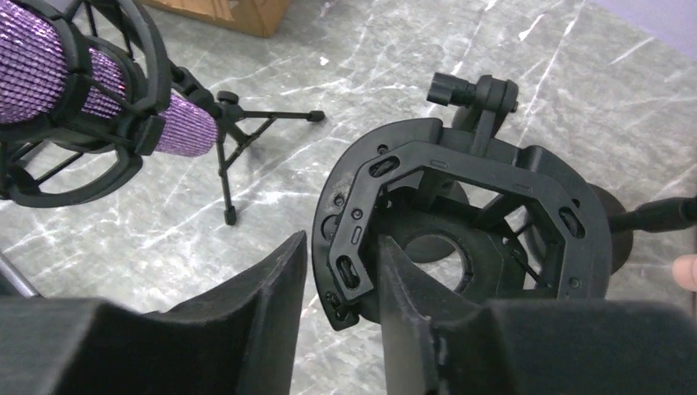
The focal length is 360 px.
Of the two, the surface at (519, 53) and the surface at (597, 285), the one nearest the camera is the surface at (597, 285).
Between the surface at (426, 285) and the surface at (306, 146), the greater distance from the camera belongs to the surface at (306, 146).
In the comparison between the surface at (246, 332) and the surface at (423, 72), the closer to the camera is the surface at (246, 332).
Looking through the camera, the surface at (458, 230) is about 6.2 inches away.
